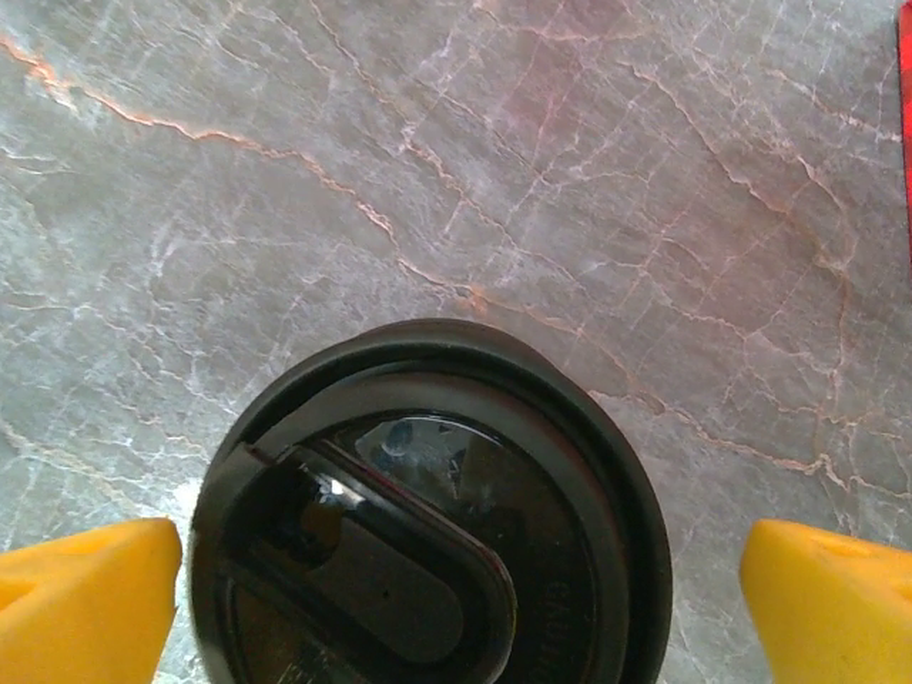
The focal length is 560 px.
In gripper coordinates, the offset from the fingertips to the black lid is 6 mm left, 9 mm up and 2 mm back.
